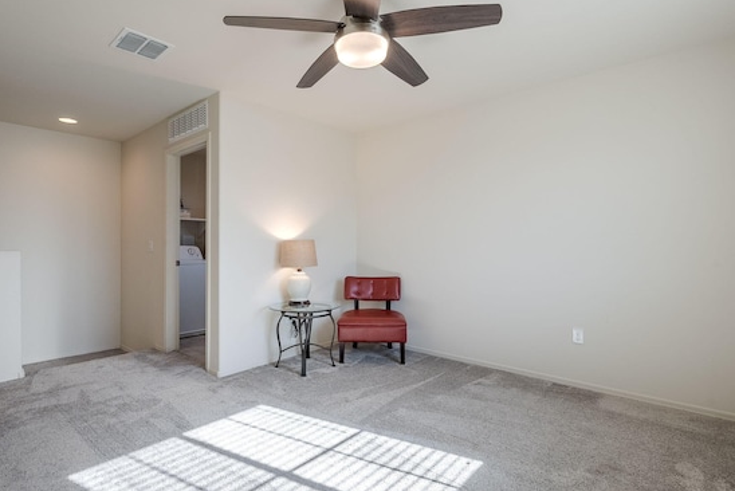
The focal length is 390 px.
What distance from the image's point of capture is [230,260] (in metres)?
3.40

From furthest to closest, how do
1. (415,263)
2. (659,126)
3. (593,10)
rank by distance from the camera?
(415,263) → (659,126) → (593,10)

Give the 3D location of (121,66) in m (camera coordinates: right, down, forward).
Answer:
(-1.76, -1.28, 2.76)

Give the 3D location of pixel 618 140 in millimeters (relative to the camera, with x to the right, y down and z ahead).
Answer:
(1868, -783, 2965)

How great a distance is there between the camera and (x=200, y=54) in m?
2.64

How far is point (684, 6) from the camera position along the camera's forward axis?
222 cm

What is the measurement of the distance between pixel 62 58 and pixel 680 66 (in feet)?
13.8

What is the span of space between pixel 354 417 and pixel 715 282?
8.30ft

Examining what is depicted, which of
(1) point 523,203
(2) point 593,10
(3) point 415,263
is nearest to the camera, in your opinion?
(2) point 593,10

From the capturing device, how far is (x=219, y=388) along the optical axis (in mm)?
3079

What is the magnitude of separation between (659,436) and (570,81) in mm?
2572

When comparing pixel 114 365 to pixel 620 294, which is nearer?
pixel 620 294

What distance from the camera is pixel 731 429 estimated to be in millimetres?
2451

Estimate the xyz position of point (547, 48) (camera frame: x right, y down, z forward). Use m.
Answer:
(1.22, -1.33, 2.68)

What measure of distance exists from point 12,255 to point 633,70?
16.8 feet

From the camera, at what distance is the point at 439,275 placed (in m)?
4.00

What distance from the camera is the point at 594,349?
3.08 meters

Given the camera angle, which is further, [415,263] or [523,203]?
[415,263]

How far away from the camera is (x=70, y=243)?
4416 mm

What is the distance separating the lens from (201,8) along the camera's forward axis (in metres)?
2.13

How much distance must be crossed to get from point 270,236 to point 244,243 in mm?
289

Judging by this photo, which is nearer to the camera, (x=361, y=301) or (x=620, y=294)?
(x=620, y=294)

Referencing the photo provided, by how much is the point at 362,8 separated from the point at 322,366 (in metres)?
2.90
